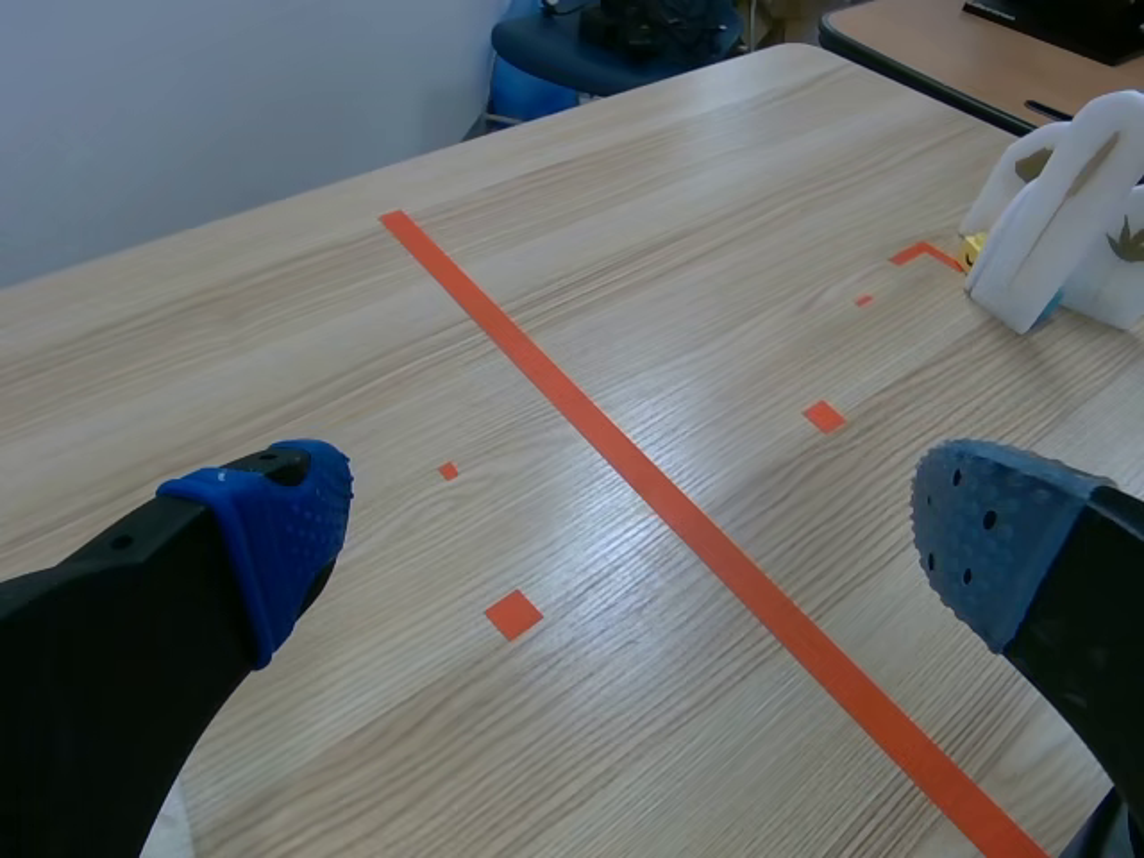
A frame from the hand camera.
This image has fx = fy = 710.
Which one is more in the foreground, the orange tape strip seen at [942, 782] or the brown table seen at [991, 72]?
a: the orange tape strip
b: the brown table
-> a: the orange tape strip
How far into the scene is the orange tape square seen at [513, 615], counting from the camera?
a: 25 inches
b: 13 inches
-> b: 13 inches
